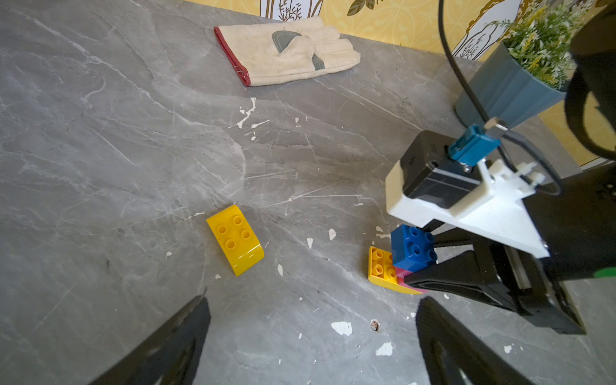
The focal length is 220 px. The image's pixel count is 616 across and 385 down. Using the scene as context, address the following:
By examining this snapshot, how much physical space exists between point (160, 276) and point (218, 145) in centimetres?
14.8

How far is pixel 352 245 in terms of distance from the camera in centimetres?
25.9

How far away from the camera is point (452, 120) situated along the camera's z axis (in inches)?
17.58

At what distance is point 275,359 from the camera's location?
0.190 meters

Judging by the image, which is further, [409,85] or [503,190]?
[409,85]

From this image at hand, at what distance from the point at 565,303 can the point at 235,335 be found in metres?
0.228

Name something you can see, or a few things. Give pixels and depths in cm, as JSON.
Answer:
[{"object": "blue brick", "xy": [413, 248], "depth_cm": 19.1}, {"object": "loose yellow brick", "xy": [235, 245], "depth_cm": 20.4}, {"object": "pink brick", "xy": [403, 274], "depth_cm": 20.9}]

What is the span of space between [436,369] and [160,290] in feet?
0.692

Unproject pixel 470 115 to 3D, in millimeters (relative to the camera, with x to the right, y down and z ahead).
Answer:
(321, -133, 429)

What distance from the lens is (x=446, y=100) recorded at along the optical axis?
47.7 centimetres

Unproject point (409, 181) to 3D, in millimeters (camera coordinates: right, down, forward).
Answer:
(60, -3, 130)

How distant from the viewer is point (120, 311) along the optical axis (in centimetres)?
17.7

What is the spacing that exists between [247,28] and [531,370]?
60.2cm

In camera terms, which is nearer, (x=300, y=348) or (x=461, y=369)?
(x=461, y=369)

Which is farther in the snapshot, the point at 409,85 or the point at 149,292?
the point at 409,85

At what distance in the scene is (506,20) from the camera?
582 mm

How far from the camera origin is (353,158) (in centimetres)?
32.2

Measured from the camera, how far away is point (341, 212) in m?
0.275
